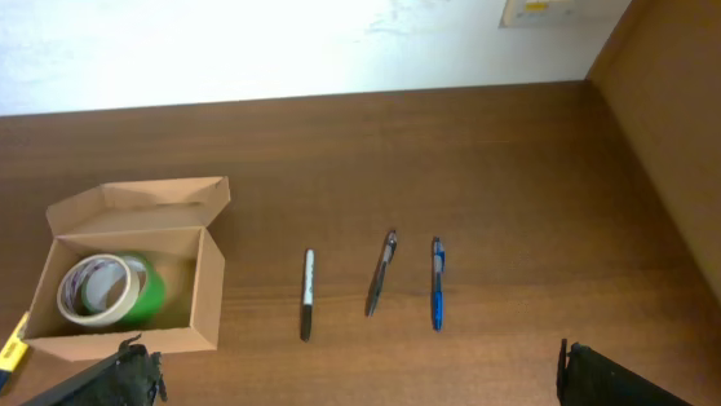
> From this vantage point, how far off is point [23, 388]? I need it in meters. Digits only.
0.523
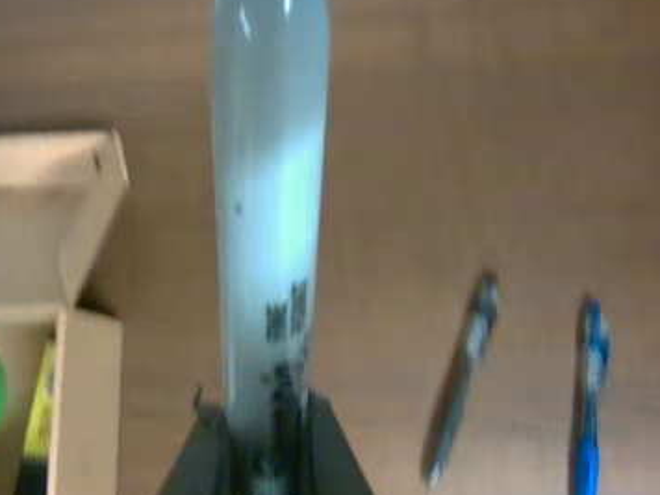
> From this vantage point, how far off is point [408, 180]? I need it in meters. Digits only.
0.443
